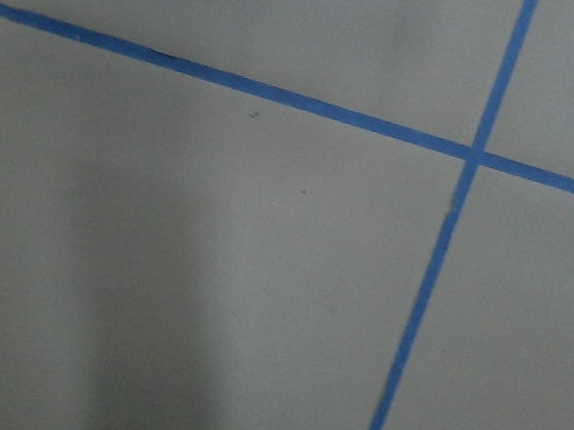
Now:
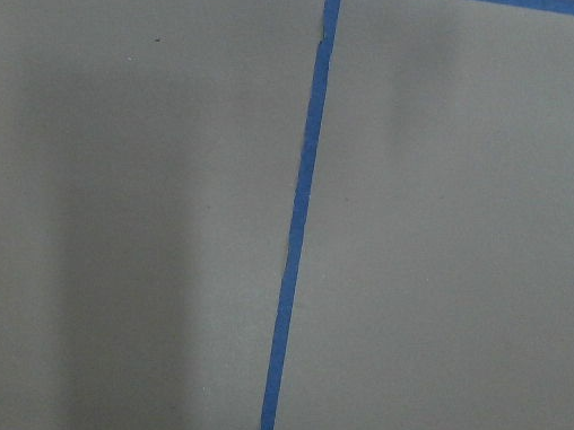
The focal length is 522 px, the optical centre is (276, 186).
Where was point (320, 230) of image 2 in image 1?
[415, 374]
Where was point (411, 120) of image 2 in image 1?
[513, 290]
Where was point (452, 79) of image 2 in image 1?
[554, 260]
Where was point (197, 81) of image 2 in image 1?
[331, 232]
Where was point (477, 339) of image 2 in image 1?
out of view
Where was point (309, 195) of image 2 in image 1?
[411, 343]
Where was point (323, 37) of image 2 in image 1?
[450, 210]
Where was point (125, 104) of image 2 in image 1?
[263, 243]
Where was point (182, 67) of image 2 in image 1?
[320, 217]
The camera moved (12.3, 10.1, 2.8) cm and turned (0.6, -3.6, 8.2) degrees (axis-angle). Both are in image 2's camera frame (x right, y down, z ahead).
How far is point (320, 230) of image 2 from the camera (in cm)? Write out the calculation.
Match in image 1: (415, 374)
Lens distortion: small
Corrected for the turn = (415, 374) rotated by (-0.6, 3.6, -8.2) degrees = (478, 359)
Shift in x = 478 - 320 = 158 px
Pixels from centre = 478 - 276 = 202 px
Depth = (focal length * move right - pixels from centre * move ahead) / shift = (522 * 12.3 - 202 * 2.8) / 158 = (6420.6 - 565.6) / 158 = 5855 / 158 = 37.1 cm
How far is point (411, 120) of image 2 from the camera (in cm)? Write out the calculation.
Match in image 1: (513, 290)
Lens distortion: small
Corrected for the turn = (513, 290) rotated by (-0.6, 3.6, -8.2) degrees = (568, 261)
Shift in x = 568 - 411 = 157 px
Pixels from centre = 568 - 276 = 292 px
Depth = (focal length * move right - pixels from centre * move ahead) / shift = (522 * 12.3 - 292 * 2.8) / 157 = (6420.6 - 817.6) / 157 = 5603 / 157 = 35.7 cm
